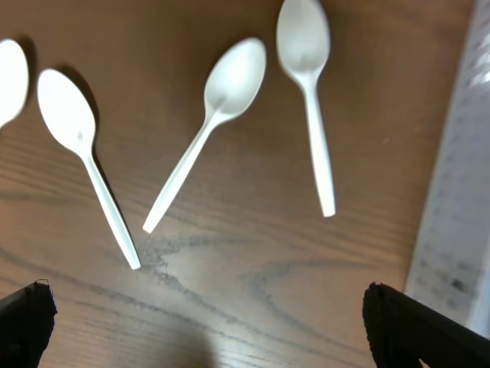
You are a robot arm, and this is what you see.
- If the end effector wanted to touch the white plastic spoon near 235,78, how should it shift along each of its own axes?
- Right: 2.3 centimetres, up: 3.5 centimetres and forward: 18.4 centimetres.
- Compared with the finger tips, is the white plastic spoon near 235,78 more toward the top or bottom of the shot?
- Top.
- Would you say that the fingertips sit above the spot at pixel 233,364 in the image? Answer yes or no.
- Yes.
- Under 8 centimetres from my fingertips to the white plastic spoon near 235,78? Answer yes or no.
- No.
